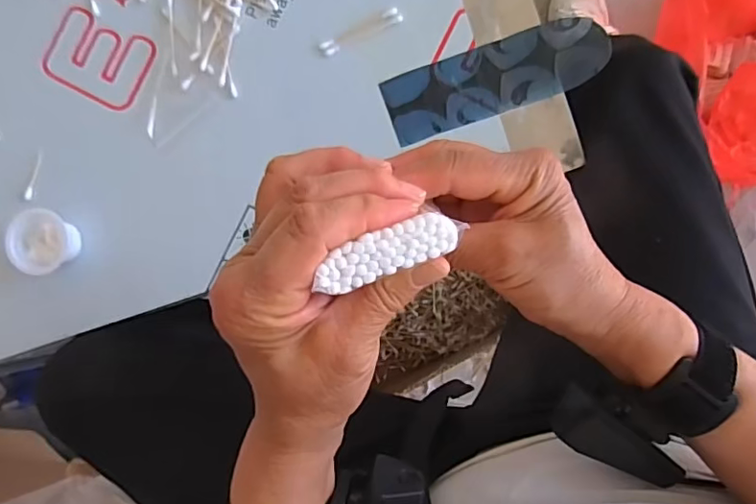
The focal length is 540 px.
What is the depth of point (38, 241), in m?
0.448
